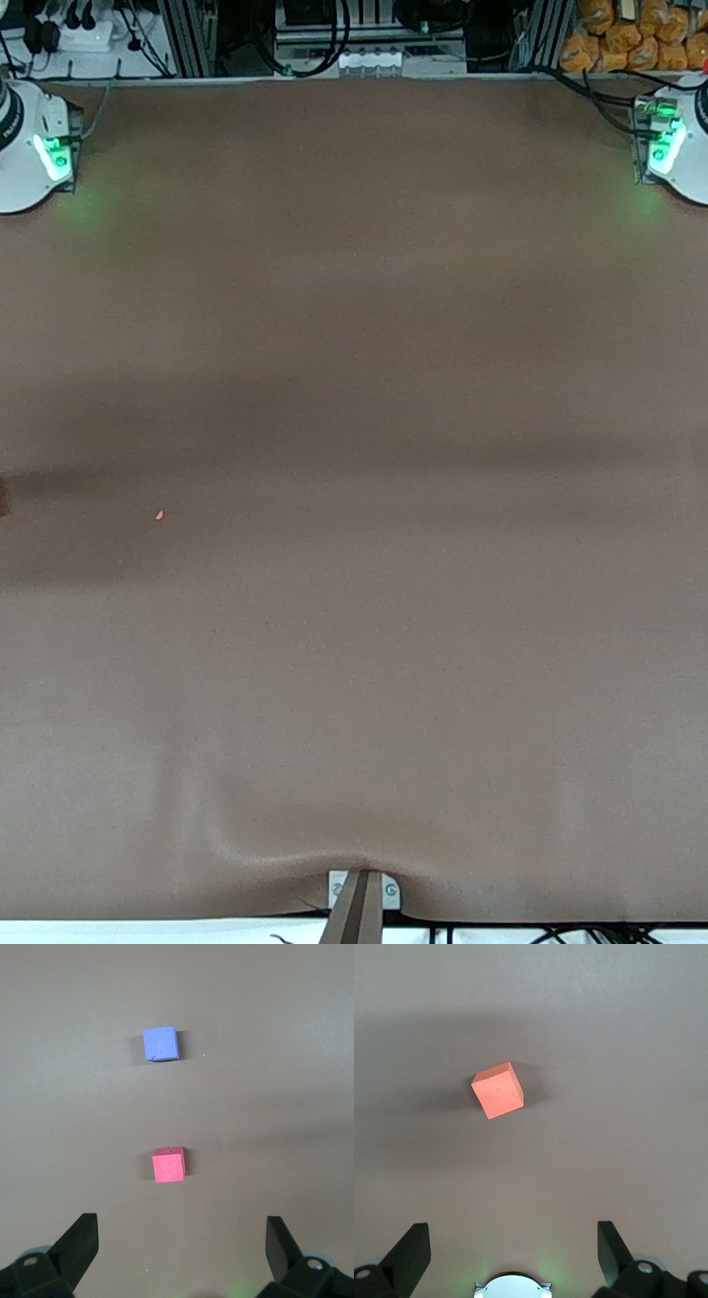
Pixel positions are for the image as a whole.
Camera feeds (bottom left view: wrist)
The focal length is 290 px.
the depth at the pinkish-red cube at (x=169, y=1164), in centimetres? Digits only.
59.4

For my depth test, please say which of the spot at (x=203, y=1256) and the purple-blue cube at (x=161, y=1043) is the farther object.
spot at (x=203, y=1256)

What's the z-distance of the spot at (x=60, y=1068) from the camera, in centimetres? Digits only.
63.8

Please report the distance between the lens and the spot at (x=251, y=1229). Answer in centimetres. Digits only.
66.5

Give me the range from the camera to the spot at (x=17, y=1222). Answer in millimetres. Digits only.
704

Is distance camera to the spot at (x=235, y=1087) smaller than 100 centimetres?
yep

